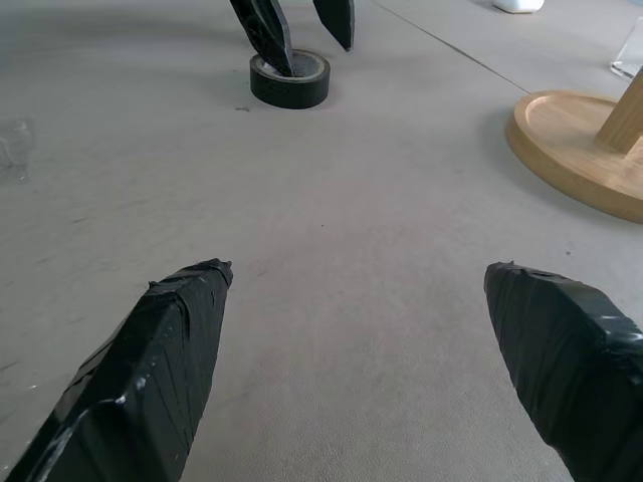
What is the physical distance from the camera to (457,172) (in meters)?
0.218

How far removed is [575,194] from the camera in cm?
21.2

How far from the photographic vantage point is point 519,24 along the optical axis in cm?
41.9

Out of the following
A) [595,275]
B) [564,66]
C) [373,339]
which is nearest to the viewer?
[373,339]

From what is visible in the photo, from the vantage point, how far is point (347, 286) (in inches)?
6.10

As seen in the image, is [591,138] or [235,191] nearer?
[235,191]

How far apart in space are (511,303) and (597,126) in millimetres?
226

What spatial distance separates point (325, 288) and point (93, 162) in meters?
0.129

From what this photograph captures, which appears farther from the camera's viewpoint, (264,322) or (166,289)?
(264,322)

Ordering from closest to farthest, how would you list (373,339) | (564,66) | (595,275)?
(373,339) → (595,275) → (564,66)

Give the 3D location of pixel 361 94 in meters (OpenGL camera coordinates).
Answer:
(0.030, 0.098, -0.265)

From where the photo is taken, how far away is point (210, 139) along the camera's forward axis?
0.212m

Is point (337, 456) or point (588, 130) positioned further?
point (588, 130)

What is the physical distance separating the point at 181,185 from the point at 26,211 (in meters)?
0.063

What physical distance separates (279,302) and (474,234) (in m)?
0.098

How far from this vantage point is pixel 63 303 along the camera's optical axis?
13.6 cm

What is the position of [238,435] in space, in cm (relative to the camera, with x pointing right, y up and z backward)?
(-2.2, -5.6, -11.3)

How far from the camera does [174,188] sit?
183 millimetres

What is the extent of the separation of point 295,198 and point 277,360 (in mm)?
82

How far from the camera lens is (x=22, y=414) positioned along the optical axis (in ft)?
0.361

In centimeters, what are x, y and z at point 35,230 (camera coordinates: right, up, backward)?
(-11.2, 0.4, -15.7)

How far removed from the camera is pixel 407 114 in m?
0.254

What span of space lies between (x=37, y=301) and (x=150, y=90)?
15.2 cm
